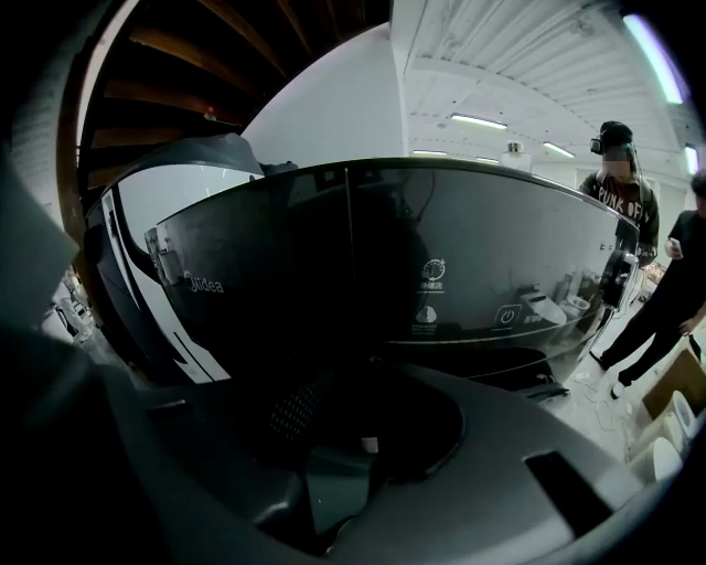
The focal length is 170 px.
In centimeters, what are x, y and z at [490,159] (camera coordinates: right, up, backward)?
(327.8, 283.9, -282.0)

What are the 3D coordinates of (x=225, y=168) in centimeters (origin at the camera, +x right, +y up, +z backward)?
(-31.1, 26.7, -30.4)

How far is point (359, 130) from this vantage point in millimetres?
1123

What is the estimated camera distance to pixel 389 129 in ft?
3.651

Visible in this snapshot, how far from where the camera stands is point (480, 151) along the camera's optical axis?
108.80 inches

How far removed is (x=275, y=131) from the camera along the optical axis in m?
1.103

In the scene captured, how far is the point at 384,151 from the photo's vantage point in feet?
3.970

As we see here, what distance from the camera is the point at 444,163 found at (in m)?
0.068

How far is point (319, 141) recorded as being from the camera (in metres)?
1.169

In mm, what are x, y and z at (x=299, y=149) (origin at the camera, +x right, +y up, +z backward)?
(-465, 1108, -1198)

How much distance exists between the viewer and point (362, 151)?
1.214 m

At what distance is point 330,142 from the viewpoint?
3.861ft
